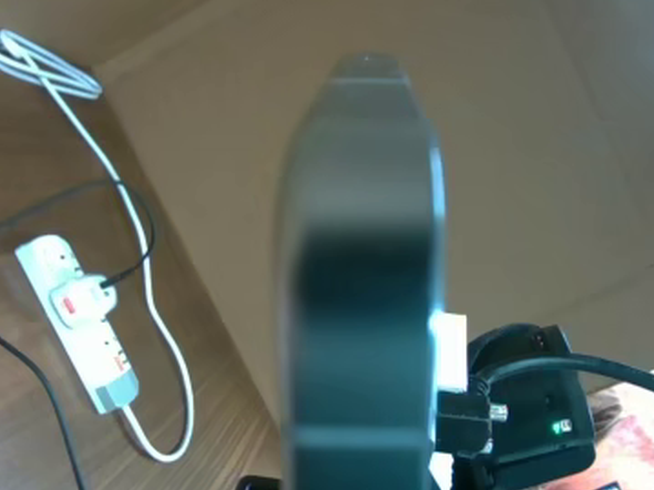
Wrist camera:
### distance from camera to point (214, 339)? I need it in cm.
It's 92.1 cm away.

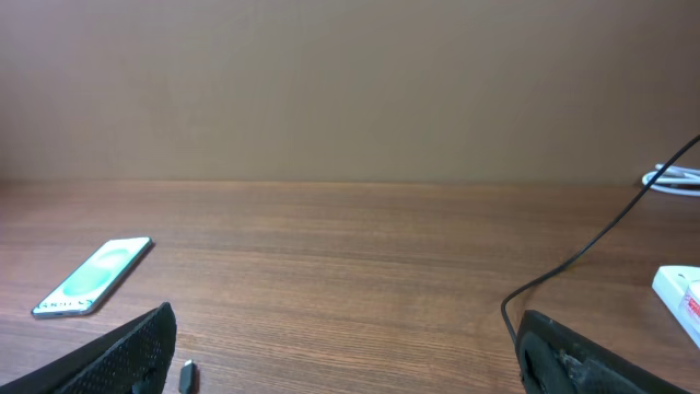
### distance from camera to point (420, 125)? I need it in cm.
It's 57.5 cm away.

